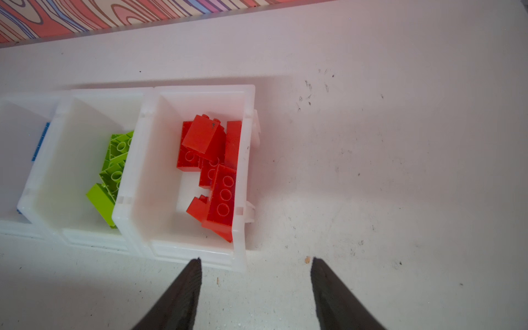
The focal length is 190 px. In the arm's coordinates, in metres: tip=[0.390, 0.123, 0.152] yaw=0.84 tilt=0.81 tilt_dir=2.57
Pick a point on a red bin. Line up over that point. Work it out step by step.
Red bin: at (159, 177)
Where the gripper would land: (271, 247)
Offset right in the picture ≈ -0.125 m
Offset up in the picture ≈ 0.075 m
Picture right, in the arm's axes = (cos(yaw), sin(yaw)) = (cos(0.84), sin(0.84)) = (0.667, 0.745)
Picture up, in the arm's axes = (-sin(yaw), cos(yaw)) = (-0.745, 0.667)
Move = offset right × picture right + offset up × picture up = -0.125 × (0.667, 0.745) + 0.075 × (-0.745, 0.667) = (-0.139, -0.043) m
Target = tip + move = (0.390, 0.123) + (-0.139, -0.043) = (0.251, 0.080) m
Length of the move = √((-0.139)² + (-0.043)²) = 0.145 m
Lined up already (within 0.02 m)? 0.145 ≥ 0.02, so no
